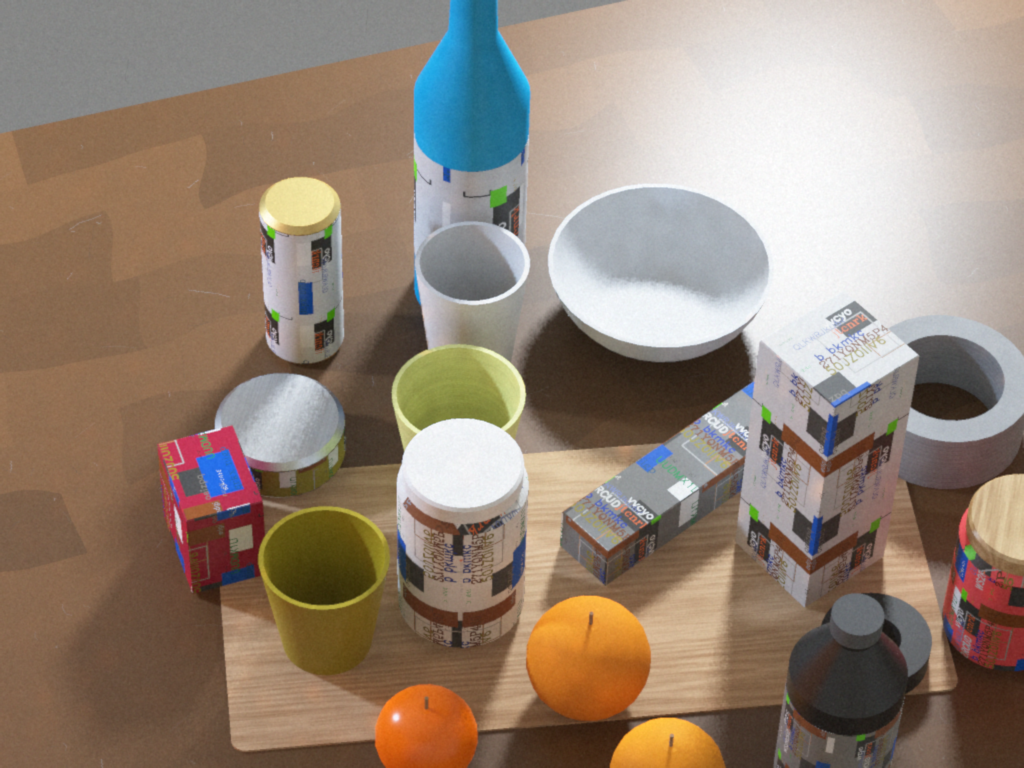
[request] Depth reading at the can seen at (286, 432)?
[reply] 6.7ft.
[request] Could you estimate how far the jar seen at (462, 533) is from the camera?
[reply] 6.2ft.
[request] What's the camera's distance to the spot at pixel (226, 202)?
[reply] 7.3ft.
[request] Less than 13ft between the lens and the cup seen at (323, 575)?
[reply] Yep.
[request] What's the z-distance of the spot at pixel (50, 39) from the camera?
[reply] 11.3ft.
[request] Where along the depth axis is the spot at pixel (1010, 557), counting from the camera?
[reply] 6.2ft.
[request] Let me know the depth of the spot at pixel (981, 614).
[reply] 6.4ft.
